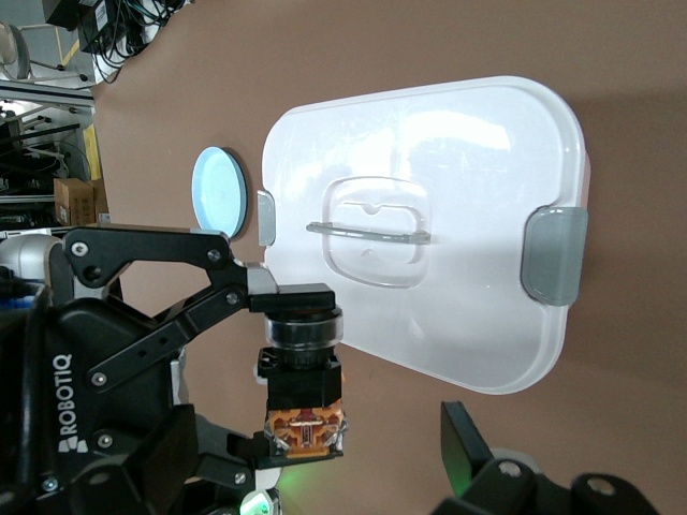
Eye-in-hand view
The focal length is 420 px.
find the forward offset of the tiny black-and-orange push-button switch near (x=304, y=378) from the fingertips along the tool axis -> 2.0 centimeters
